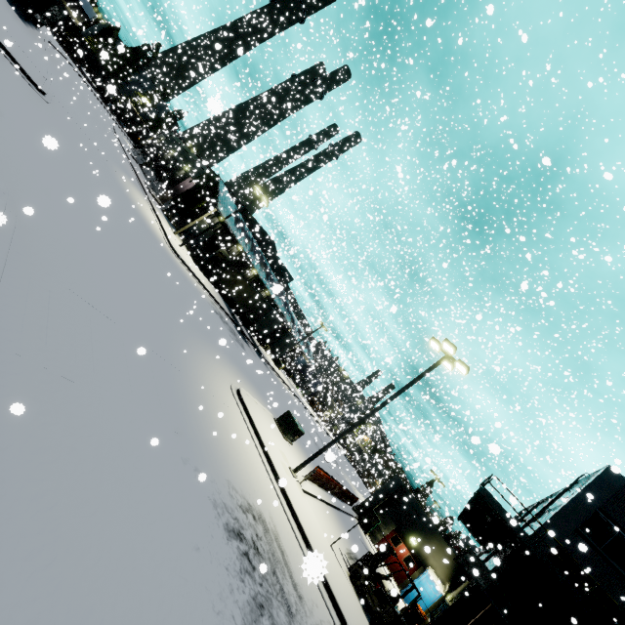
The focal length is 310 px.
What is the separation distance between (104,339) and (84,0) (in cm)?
10483

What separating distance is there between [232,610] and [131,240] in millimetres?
15696

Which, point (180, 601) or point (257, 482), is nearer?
point (180, 601)

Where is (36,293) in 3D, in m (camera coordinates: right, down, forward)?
(-5.49, -0.38, 6.21)

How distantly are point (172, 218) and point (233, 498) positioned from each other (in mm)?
36894

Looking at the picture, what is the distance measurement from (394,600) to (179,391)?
1212 cm

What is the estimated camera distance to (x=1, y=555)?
3.10 m

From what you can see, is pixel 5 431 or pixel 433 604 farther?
pixel 433 604

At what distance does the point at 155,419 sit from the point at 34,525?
385 centimetres

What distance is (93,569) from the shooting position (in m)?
3.85

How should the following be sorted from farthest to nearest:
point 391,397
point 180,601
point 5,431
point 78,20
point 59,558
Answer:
1. point 78,20
2. point 391,397
3. point 180,601
4. point 5,431
5. point 59,558

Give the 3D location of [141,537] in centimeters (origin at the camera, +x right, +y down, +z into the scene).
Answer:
(-264, 347, 481)

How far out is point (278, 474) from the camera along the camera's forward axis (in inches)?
504

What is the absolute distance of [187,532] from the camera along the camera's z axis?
586cm

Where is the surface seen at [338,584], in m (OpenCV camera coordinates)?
(0.92, 9.64, 11.08)

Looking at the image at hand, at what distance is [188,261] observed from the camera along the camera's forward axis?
30.4 meters

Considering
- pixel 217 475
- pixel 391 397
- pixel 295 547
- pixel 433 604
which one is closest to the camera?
pixel 217 475

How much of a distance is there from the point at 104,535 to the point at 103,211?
14512 millimetres

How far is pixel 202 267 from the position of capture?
1690 inches

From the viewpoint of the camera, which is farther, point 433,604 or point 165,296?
point 433,604

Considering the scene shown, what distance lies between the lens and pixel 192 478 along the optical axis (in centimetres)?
723

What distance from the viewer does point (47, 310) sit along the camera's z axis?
618 centimetres

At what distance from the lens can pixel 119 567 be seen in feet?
13.7
